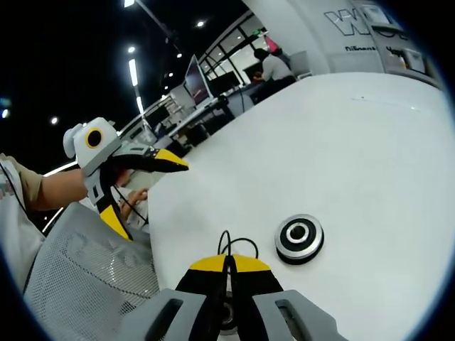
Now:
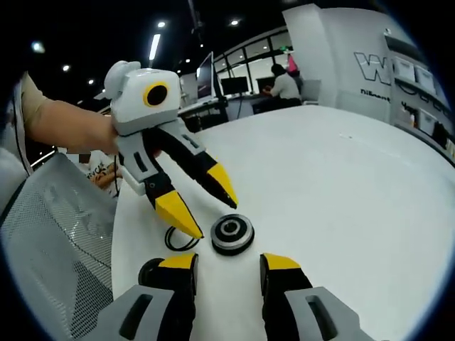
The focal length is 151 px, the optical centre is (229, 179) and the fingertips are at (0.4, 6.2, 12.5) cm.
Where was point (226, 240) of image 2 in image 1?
[295, 248]
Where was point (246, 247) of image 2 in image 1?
[317, 252]
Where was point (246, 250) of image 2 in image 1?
[317, 256]
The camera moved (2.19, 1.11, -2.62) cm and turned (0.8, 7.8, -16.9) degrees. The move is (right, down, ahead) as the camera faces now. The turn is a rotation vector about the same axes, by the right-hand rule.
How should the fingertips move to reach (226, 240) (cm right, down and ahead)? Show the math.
In image 1: (295, 248)
Lens distortion: too large to triangulate
Depth by eye ≈ 13.3 cm
Right of the camera ≈ -0.3 cm
Down from the camera ≈ 5.7 cm
Offset = (right, down, depth) − fingertips = (-0.3, 5.7, 13.3) − (0.4, 6.2, 12.5) = (-0.7, -0.5, 0.8) cm
Would the fingertips close on that exact spot? maybe
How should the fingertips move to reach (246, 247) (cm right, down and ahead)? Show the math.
In image 1: (317, 252)
Lens distortion: too large to triangulate
Depth by eye ≈ 13.1 cm
Right of the camera ≈ 1.6 cm
Down from the camera ≈ 6.3 cm
Offset = (right, down, depth) − fingertips = (1.6, 6.3, 13.1) − (0.4, 6.2, 12.5) = (1.2, 0.1, 0.6) cm
Would the fingertips close on that exact spot? maybe
